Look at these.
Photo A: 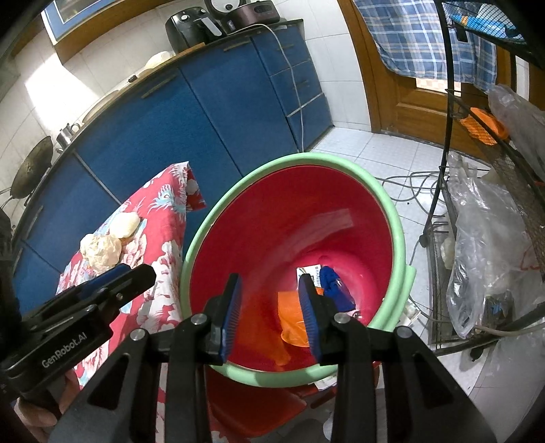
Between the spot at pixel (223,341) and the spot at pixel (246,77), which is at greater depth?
spot at pixel (246,77)

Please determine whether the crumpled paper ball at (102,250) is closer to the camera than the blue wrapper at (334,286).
yes

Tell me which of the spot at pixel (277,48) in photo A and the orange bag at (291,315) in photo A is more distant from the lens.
spot at pixel (277,48) in photo A

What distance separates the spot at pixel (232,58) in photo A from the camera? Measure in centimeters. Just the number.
65.9

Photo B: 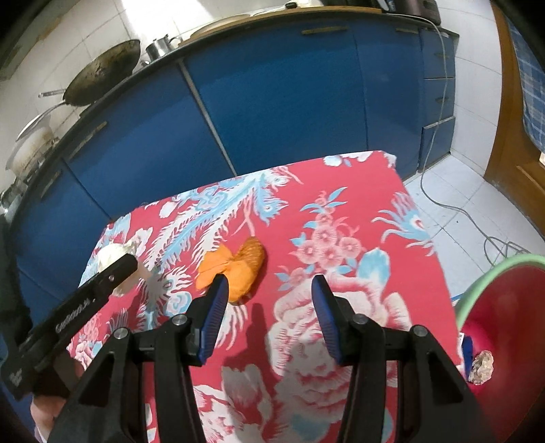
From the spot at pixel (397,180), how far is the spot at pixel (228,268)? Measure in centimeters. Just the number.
20.3

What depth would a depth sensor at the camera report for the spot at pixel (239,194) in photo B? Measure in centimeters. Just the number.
27.4

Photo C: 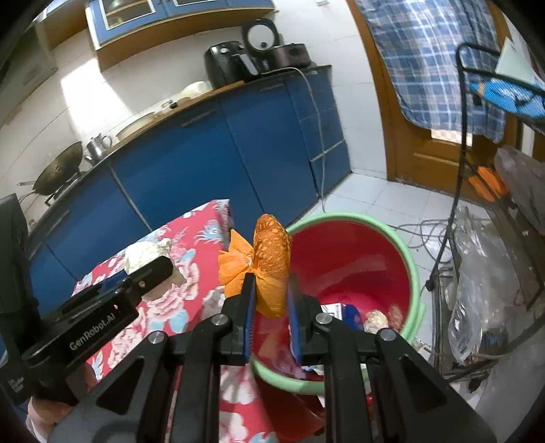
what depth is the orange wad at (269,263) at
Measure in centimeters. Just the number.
11.7

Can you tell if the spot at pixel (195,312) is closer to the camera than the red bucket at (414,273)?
no

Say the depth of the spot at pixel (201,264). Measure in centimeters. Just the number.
31.1

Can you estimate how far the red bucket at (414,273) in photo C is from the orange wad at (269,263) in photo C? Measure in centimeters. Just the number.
18.3

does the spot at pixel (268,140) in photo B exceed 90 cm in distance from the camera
no

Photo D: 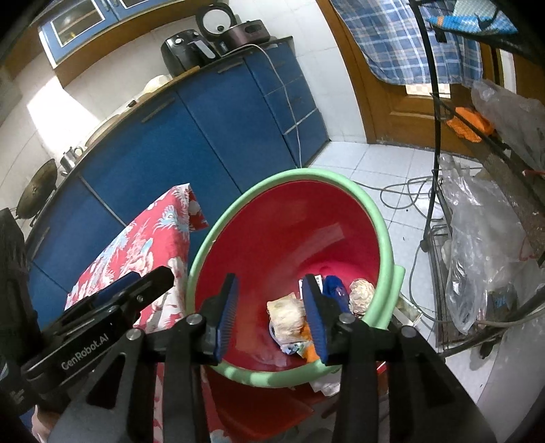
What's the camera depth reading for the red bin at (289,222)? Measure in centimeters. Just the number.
32.8

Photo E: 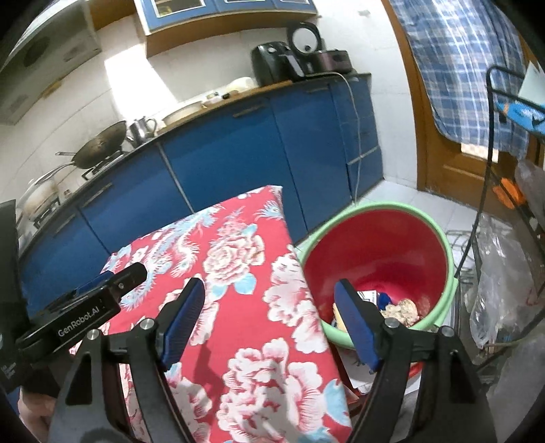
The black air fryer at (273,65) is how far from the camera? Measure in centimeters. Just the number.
86.3

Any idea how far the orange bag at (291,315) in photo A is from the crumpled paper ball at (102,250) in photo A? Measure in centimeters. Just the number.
32.0

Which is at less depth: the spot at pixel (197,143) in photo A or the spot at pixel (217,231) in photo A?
spot at pixel (217,231) in photo A

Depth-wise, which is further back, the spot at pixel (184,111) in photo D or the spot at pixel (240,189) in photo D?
spot at pixel (240,189) in photo D

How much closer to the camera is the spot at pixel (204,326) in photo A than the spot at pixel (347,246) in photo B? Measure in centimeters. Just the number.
10.5

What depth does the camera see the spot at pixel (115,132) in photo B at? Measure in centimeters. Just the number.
35.3

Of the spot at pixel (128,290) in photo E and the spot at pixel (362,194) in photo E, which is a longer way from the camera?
spot at pixel (362,194) in photo E

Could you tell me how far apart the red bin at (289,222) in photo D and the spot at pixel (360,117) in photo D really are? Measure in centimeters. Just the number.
111.0

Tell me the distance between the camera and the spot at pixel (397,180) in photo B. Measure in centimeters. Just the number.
20.4

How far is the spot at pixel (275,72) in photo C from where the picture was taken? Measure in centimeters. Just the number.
90.9

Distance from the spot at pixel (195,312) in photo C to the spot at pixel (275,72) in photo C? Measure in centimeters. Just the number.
115.9

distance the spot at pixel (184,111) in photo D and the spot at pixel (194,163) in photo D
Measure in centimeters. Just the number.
21.9

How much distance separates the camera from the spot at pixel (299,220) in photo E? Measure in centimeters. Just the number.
107.8

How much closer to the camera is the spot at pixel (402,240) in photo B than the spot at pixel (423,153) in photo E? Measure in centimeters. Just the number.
81.8

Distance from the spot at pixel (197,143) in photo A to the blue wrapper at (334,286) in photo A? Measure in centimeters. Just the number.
70.0

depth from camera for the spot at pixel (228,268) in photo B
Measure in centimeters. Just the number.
17.3

